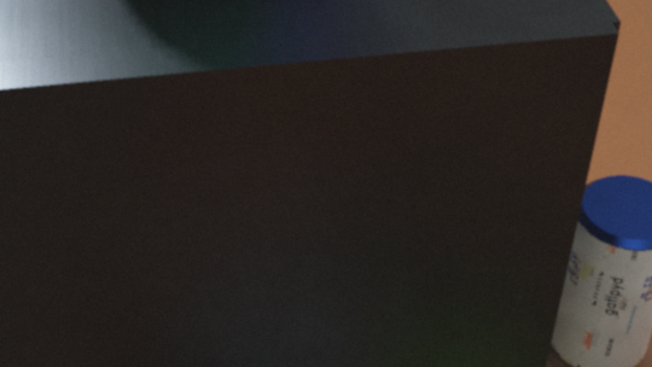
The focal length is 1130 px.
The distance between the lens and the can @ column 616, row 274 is 66.5 cm.
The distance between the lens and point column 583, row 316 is 69.8 cm.
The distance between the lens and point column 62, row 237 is 38.0 cm.
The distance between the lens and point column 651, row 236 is 65.2 cm.
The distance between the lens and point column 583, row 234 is 66.6 cm.
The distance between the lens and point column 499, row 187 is 40.0 cm.
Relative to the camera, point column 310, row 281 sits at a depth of 41.5 cm.
